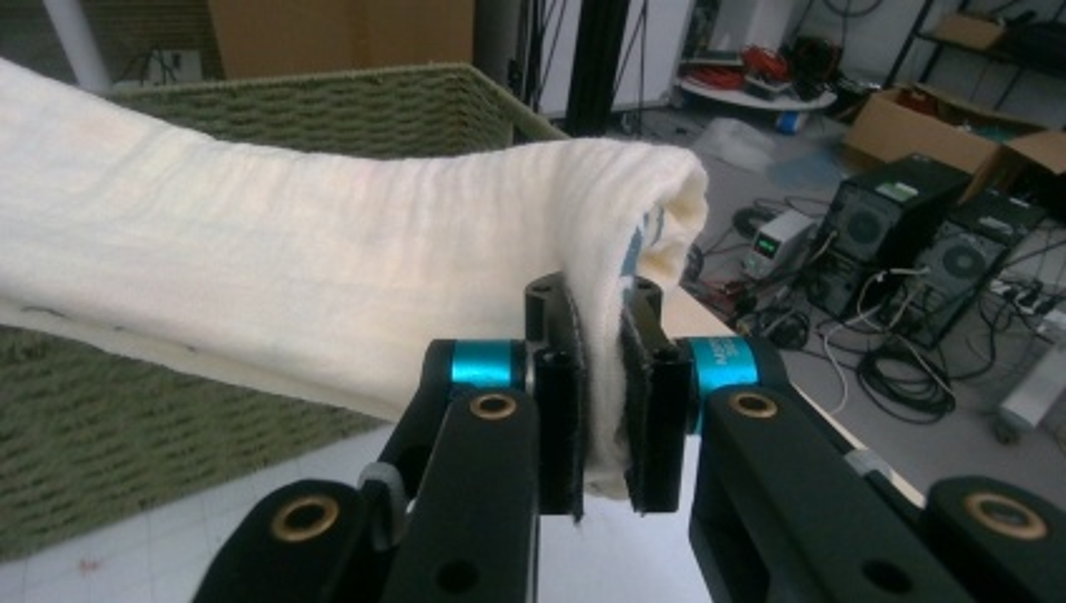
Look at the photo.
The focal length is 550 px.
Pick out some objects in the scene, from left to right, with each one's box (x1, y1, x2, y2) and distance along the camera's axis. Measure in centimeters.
1. green woven basket: [0, 65, 566, 560]; 23.7 cm
2. black cable: [732, 206, 779, 239]; 184.6 cm
3. cardboard box: [845, 85, 1066, 198]; 184.0 cm
4. black cable: [857, 344, 955, 425]; 130.0 cm
5. cardboard box: [933, 13, 1006, 50]; 223.2 cm

